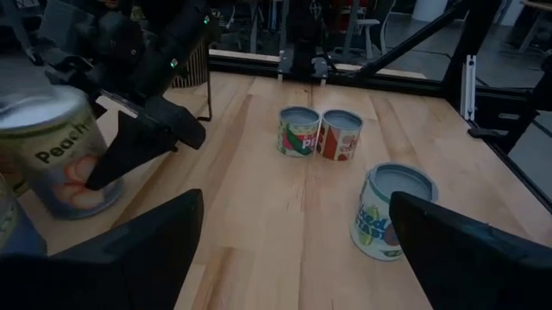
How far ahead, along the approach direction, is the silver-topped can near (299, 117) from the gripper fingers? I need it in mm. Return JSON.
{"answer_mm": 339}

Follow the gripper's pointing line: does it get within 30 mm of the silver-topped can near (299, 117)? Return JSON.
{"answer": false}

